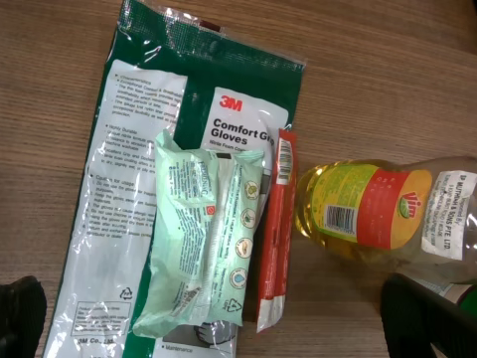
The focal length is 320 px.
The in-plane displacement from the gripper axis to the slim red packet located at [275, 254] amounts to 4.5cm to the right and 7.7cm down.
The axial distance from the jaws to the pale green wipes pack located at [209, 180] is 10.4cm.
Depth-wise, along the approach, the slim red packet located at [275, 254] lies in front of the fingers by 11.4cm.
